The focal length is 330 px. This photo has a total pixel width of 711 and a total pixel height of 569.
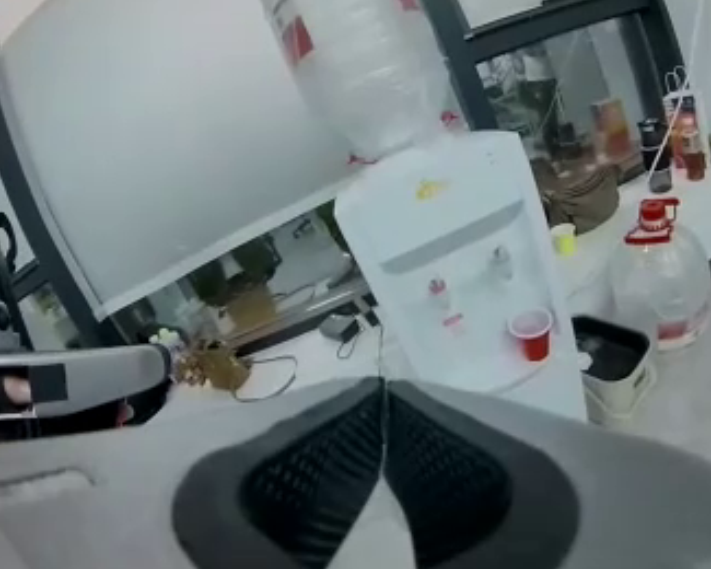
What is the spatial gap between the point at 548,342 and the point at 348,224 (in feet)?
1.317

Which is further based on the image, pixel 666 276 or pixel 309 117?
pixel 309 117

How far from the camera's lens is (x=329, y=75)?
0.435 m

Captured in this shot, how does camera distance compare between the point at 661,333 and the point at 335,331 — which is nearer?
the point at 661,333

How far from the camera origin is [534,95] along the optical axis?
3.339ft

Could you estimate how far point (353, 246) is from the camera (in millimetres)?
486

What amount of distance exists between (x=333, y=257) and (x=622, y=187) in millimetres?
1140

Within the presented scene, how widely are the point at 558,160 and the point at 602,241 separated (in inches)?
18.46

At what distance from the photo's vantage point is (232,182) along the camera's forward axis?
3.505ft

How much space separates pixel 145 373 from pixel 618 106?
1720 mm

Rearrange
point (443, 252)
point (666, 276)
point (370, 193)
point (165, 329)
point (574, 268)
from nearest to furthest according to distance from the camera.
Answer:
point (370, 193) → point (443, 252) → point (666, 276) → point (574, 268) → point (165, 329)

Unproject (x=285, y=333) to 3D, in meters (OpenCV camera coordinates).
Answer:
(-0.258, 0.185, 1.235)

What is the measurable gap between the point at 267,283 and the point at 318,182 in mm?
469

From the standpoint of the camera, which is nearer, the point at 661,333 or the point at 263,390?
the point at 661,333

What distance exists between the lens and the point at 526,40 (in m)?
0.819

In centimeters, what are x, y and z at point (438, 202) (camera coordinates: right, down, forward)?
(12.0, -11.6, 45.5)

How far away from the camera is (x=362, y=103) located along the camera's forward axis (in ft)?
1.461

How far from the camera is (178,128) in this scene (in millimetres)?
985

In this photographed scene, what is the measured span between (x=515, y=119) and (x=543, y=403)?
0.986 meters

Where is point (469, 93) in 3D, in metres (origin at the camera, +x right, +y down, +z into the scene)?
(0.355, -0.589, 0.882)

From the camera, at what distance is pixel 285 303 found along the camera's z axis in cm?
135.9

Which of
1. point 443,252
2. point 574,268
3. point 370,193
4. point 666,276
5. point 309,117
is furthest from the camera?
point 309,117

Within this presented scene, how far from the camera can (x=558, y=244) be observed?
890mm
